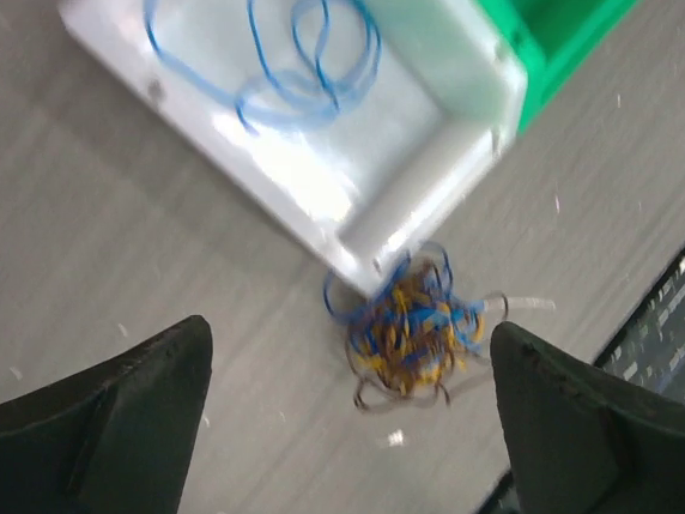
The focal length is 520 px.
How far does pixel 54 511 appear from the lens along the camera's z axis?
0.073 meters

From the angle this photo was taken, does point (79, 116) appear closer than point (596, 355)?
Yes

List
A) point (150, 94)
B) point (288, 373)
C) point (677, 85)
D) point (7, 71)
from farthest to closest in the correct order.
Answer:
point (677, 85) → point (288, 373) → point (7, 71) → point (150, 94)

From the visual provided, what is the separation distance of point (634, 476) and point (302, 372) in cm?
25.7

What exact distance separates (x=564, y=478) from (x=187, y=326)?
9.4cm

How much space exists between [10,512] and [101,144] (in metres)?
0.222

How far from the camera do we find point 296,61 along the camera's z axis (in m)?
0.269

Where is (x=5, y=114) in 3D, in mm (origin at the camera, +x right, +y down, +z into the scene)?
(-154, -65, 240)

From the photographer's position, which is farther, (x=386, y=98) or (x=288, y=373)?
(x=288, y=373)

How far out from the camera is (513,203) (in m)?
0.330

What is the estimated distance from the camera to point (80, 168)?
0.255 metres

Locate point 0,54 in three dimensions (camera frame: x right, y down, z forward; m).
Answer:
(-0.153, -0.090, 0.235)

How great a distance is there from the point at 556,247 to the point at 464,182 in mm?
115

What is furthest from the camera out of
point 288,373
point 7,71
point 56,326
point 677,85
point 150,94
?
point 677,85

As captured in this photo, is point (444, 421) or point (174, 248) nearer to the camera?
point (174, 248)

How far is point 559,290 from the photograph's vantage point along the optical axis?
1.176 feet

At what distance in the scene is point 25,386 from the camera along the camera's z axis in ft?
0.892

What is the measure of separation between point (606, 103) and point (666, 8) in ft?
0.235

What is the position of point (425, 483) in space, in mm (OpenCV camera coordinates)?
(60, 162, 366)

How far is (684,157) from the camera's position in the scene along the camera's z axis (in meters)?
0.362

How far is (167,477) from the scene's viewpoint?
0.115 meters

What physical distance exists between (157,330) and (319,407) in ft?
0.362

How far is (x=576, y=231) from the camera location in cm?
35.0
